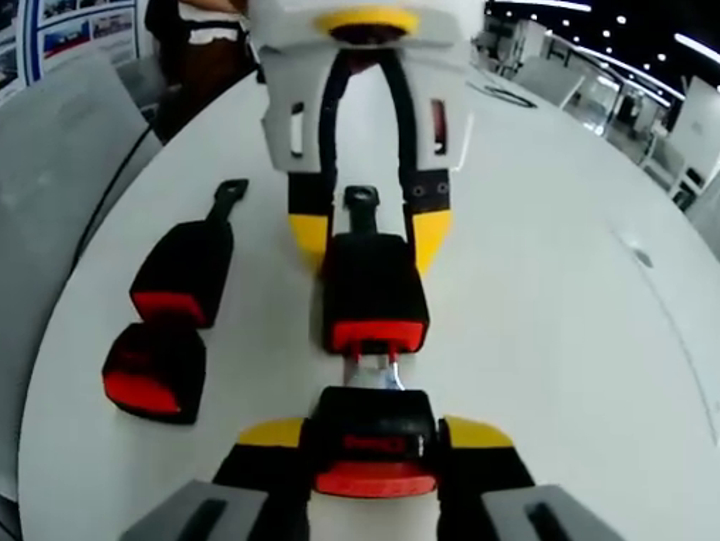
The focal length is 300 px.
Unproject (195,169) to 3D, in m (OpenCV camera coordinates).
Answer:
(-0.178, -0.112, 0.278)

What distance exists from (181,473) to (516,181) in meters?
0.404

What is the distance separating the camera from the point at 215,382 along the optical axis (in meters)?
0.134

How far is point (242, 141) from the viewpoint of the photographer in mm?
328

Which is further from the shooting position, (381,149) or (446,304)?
(381,149)

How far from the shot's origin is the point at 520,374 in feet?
0.489

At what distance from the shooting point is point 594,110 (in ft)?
11.992

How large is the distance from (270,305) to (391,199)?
5.58 inches

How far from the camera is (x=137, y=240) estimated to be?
0.200m

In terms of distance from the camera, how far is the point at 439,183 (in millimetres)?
142

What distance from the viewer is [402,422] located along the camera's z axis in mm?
103

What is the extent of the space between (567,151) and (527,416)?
0.578 metres

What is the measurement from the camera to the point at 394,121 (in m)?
0.403

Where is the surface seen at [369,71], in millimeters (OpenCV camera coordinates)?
(26, -565, 716)

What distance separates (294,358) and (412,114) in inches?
5.23

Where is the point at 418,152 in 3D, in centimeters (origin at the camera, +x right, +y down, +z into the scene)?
(2.7, -5.6, 13.2)

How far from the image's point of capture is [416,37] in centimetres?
9.0

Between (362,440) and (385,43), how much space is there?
0.500 ft

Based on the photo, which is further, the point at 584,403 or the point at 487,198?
the point at 487,198

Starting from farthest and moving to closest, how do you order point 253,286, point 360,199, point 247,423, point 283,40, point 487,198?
point 487,198
point 360,199
point 253,286
point 247,423
point 283,40

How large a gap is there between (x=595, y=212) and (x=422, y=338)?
0.348 m

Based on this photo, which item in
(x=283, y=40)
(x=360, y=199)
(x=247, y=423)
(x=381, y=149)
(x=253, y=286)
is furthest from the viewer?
(x=381, y=149)

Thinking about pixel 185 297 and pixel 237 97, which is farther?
pixel 237 97
